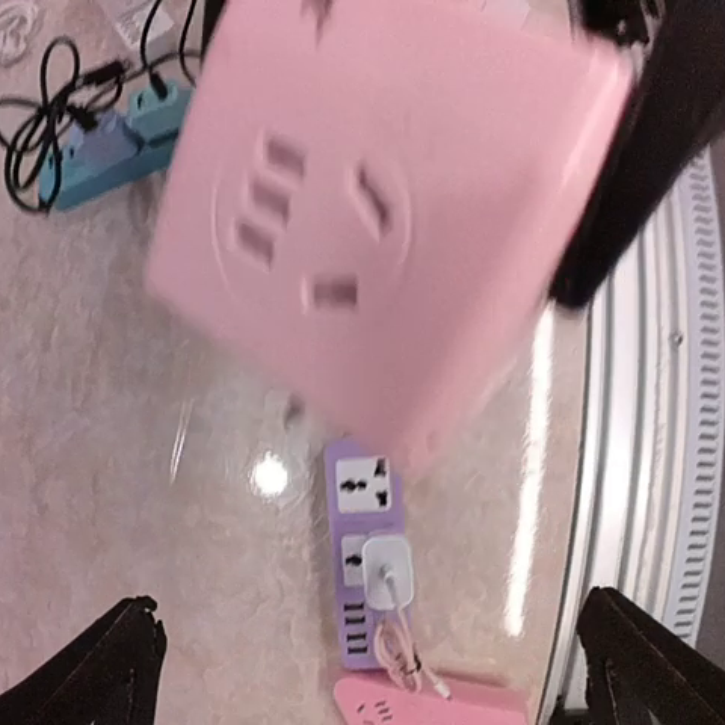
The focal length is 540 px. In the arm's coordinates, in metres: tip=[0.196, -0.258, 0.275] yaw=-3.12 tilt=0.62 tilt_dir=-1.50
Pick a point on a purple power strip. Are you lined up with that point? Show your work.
Purple power strip: pixel (364, 491)
Spot straight below the gripper: (380, 502)
Error right in the picture ≈ -0.010 m
Error up in the picture ≈ 0.007 m
Picture right, in the arm's axes = (cos(yaw), sin(yaw)) = (cos(-3.12), sin(-3.12)) = (-1.000, -0.022)
Picture up, in the arm's axes = (-sin(yaw), cos(yaw)) = (0.022, -1.000)
Move = error right · picture right + error up · picture up = -0.010 · (-1.000, -0.022) + 0.007 · (0.022, -1.000) = (0.010, -0.007) m
New position = tip + move = (0.196, -0.258) + (0.010, -0.007) = (0.206, -0.265) m
Distance to move = √(0.010² + (-0.007)²) = 0.012 m
Lined up (within 0.02 m)? 0.012 < 0.02, so yes
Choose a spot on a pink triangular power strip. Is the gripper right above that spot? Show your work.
Pink triangular power strip: pixel (367, 698)
Spot straight below the gripper: (380, 502)
Error right in the picture ≈ -0.011 m
Error up in the picture ≈ -0.138 m
Picture right, in the arm's axes = (cos(yaw), sin(yaw)) = (cos(-3.12), sin(-3.12)) = (-1.000, -0.022)
Picture up, in the arm's axes = (-sin(yaw), cos(yaw)) = (0.022, -1.000)
Move = error right · picture right + error up · picture up = -0.011 · (-1.000, -0.022) + (-0.138) · (0.022, -1.000) = (0.008, 0.138) m
New position = tip + move = (0.196, -0.258) + (0.008, 0.138) = (0.204, -0.120) m
Distance to move = √(0.008² + 0.138²) = 0.138 m
Lined up (within 0.02 m)? 0.138 ≥ 0.02, so no
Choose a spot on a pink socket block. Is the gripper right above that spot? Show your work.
Pink socket block: pixel (387, 162)
Spot straight below the gripper: (380, 502)
Error right in the picture ≈ 0.004 m
Error up in the picture ≈ 0.065 m
Picture right, in the arm's axes = (cos(yaw), sin(yaw)) = (cos(-3.12), sin(-3.12)) = (-1.000, -0.022)
Picture up, in the arm's axes = (-sin(yaw), cos(yaw)) = (0.022, -1.000)
Move = error right · picture right + error up · picture up = 0.004 · (-1.000, -0.022) + 0.065 · (0.022, -1.000) = (-0.003, -0.065) m
New position = tip + move = (0.196, -0.258) + (-0.003, -0.065) = (0.193, -0.323) m
Distance to move = √((-0.003)² + (-0.065)²) = 0.065 m
Lined up (within 0.02 m)? 0.065 ≥ 0.02, so no
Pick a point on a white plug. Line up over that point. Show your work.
White plug: pixel (387, 558)
Spot straight below the gripper: (380, 502)
Error right in the picture ≈ 0.003 m
Error up in the picture ≈ -0.028 m
Picture right, in the arm's axes = (cos(yaw), sin(yaw)) = (cos(-3.12), sin(-3.12)) = (-1.000, -0.022)
Picture up, in the arm's axes = (-sin(yaw), cos(yaw)) = (0.022, -1.000)
Move = error right · picture right + error up · picture up = 0.003 · (-1.000, -0.022) + (-0.028) · (0.022, -1.000) = (-0.004, 0.028) m
New position = tip + move = (0.196, -0.258) + (-0.004, 0.028) = (0.192, -0.230) m
Distance to move = √((-0.004)² + 0.028²) = 0.028 m
Lined up already (within 0.02 m)? 0.028 ≥ 0.02, so no
